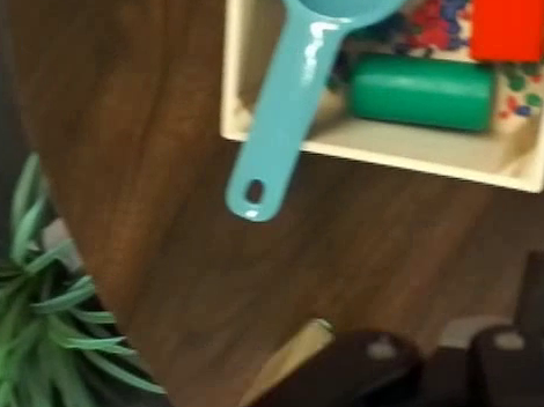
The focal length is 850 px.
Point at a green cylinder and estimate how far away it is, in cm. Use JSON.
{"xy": [414, 91], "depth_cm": 36.4}
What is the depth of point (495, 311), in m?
0.429
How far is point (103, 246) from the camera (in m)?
0.458
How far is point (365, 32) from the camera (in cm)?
38.1
